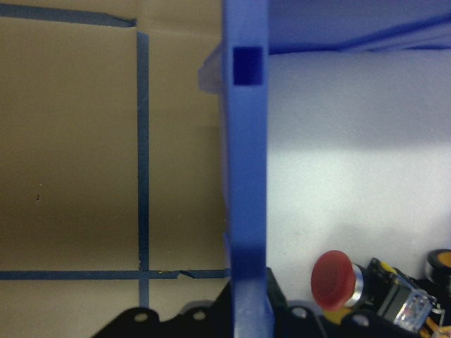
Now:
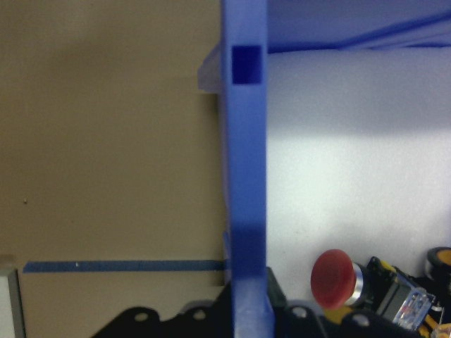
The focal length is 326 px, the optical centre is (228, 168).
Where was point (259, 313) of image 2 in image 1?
moved
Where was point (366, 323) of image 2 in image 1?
on the gripper
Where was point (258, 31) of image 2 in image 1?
moved
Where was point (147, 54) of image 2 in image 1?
out of view
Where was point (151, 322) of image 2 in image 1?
on the gripper
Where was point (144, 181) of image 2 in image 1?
out of view
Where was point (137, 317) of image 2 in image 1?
on the gripper
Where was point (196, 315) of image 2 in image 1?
on the gripper
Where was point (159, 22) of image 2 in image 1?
out of view
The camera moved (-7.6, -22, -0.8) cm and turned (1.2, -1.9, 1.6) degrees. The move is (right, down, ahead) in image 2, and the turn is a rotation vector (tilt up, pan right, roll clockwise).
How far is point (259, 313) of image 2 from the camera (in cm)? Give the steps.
Match in image 1: it moved, so can't triangulate
Depth by eye ≈ 11.1 cm
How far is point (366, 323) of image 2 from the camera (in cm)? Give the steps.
Match in image 1: it moves with the camera, so can't triangulate
Depth by eye ≈ 10.4 cm
